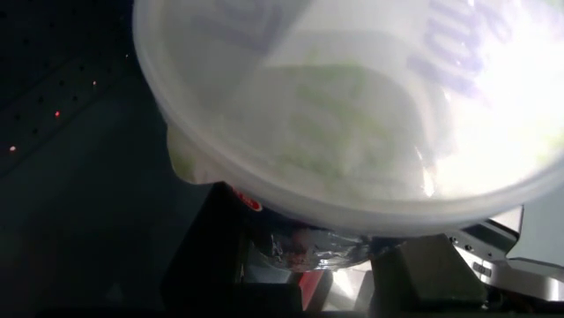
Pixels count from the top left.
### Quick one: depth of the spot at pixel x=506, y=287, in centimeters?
41

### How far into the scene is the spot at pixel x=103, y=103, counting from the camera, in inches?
12

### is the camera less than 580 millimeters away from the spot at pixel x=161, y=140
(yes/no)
Yes

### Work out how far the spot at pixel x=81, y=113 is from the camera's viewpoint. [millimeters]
308

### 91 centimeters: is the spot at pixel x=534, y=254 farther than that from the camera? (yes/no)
No

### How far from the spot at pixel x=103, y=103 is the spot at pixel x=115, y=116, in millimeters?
21

